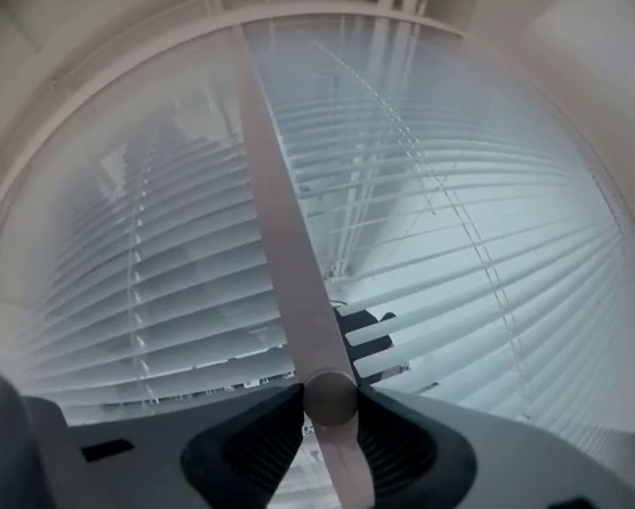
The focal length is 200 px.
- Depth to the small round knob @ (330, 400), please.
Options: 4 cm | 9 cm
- 9 cm
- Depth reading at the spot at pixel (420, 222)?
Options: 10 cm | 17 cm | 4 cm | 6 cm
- 17 cm
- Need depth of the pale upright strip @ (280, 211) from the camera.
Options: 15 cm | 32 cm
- 15 cm
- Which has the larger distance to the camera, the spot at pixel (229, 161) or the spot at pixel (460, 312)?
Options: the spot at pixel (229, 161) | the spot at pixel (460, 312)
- the spot at pixel (229, 161)
